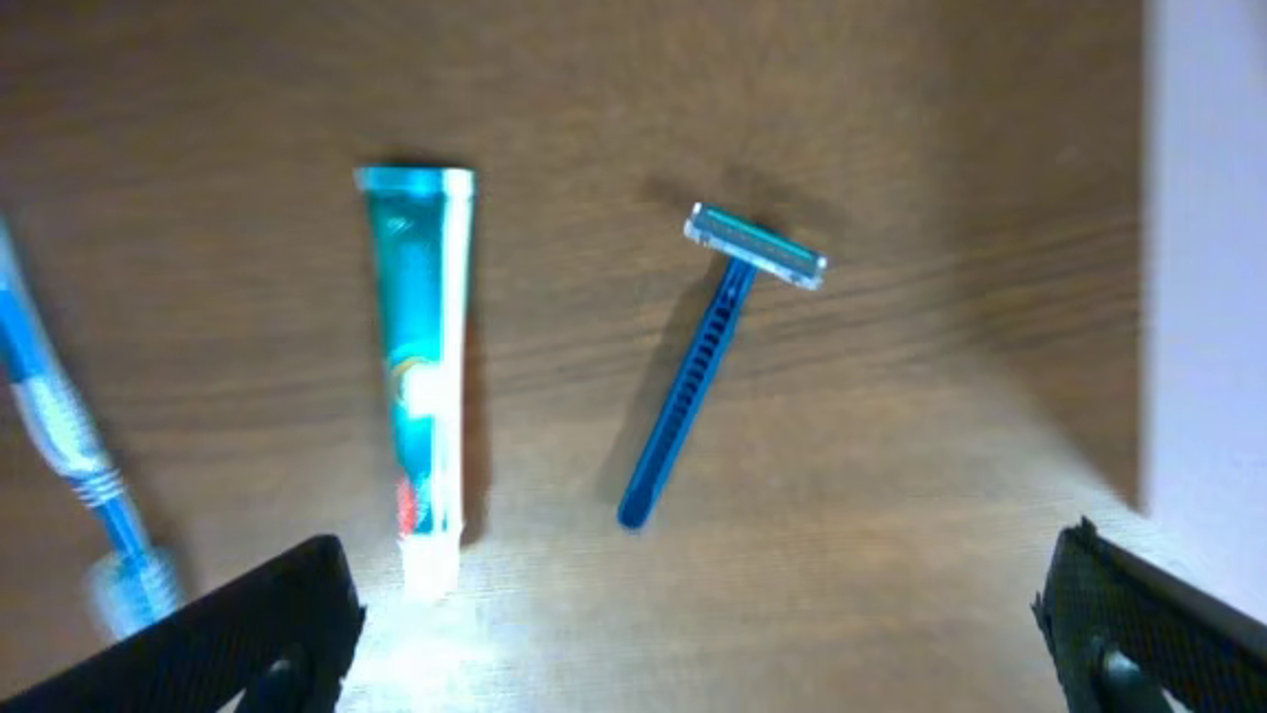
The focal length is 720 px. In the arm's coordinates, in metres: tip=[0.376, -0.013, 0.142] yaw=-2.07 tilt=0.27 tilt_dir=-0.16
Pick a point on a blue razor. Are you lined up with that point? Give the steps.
Blue razor: at (764, 251)
Spot straight below the gripper: (742, 332)
Gap right in the picture ≈ 0.007 m
Gap up in the picture ≈ 0.029 m
Picture right, in the arm's axes = (cos(yaw), sin(yaw)) = (cos(-2.07), sin(-2.07)) = (-0.479, -0.878)
Picture up, in the arm's axes = (-sin(yaw), cos(yaw)) = (0.878, -0.479)
Move = gap right · picture right + gap up · picture up = 0.007 · (-0.479, -0.878) + 0.029 · (0.878, -0.479) = (0.022, -0.020) m
Goal = tip + move = (0.376, -0.013) + (0.022, -0.020) = (0.398, -0.033) m
Length of the move = √(0.022² + (-0.020)²) = 0.030 m
Lined up (within 0.02 m)? 0.030 ≥ 0.02, so no
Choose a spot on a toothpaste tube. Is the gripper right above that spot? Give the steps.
Toothpaste tube: at (419, 194)
Spot straight below the gripper: (742, 332)
Gap right in the picture ≈ -0.105 m
Gap up in the picture ≈ 0.044 m
Picture right, in the arm's axes = (cos(yaw), sin(yaw)) = (cos(-2.07), sin(-2.07)) = (-0.479, -0.878)
Picture up, in the arm's axes = (-sin(yaw), cos(yaw)) = (0.878, -0.479)
Move = gap right · picture right + gap up · picture up = -0.105 · (-0.479, -0.878) + 0.044 · (0.878, -0.479) = (0.089, 0.071) m
Goal = tip + move = (0.376, -0.013) + (0.089, 0.071) = (0.465, 0.058) m
Length of the move = √(0.089² + 0.071²) = 0.114 m
Lined up (within 0.02 m)? 0.114 ≥ 0.02, so no
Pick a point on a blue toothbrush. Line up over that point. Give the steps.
Blue toothbrush: at (135, 590)
Spot straight below the gripper: (742, 332)
Gap right in the picture ≈ -0.228 m
Gap up in the picture ≈ -0.105 m
Picture right, in the arm's axes = (cos(yaw), sin(yaw)) = (cos(-2.07), sin(-2.07)) = (-0.479, -0.878)
Picture up, in the arm's axes = (-sin(yaw), cos(yaw)) = (0.878, -0.479)
Move = gap right · picture right + gap up · picture up = -0.228 · (-0.479, -0.878) + (-0.105) · (0.878, -0.479) = (0.017, 0.250) m
Goal = tip + move = (0.376, -0.013) + (0.017, 0.250) = (0.393, 0.237) m
Length of the move = √(0.017² + 0.250²) = 0.251 m
Lined up to begin with (within 0.02 m)? 0.251 ≥ 0.02, so no
